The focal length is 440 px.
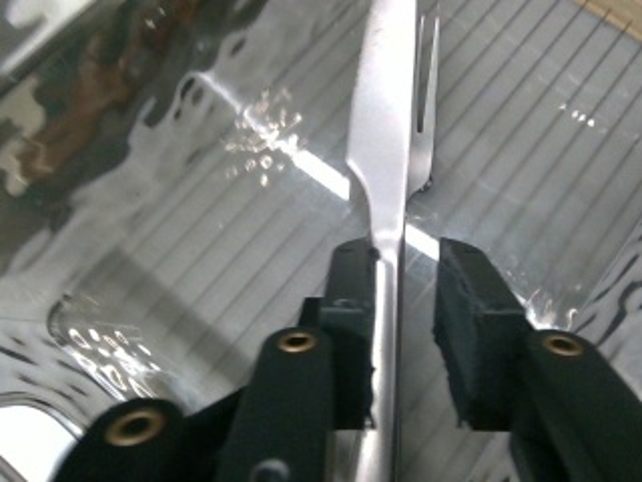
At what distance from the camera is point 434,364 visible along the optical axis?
0.492 feet

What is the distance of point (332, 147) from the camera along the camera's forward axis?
0.559 feet

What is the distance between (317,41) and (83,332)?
0.14m

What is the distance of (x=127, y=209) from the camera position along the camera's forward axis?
0.535ft

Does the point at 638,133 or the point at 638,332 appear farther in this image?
the point at 638,133

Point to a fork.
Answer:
(424, 111)

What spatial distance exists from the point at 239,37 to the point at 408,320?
113 millimetres

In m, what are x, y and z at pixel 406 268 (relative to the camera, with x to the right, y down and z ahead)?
(0.032, 0.010, 0.159)

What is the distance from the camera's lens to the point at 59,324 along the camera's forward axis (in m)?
0.17

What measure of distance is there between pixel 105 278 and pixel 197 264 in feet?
0.11

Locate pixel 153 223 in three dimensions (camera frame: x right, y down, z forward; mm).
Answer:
(-62, -6, 169)

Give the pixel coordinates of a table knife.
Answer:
(384, 151)

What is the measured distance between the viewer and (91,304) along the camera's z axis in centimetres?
16.5

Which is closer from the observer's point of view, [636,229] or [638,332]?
[638,332]

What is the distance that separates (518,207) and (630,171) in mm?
49

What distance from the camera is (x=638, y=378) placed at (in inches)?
3.87

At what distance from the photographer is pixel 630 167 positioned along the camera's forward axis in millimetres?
161

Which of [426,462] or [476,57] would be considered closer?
[426,462]

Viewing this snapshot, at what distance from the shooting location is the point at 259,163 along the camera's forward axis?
171mm
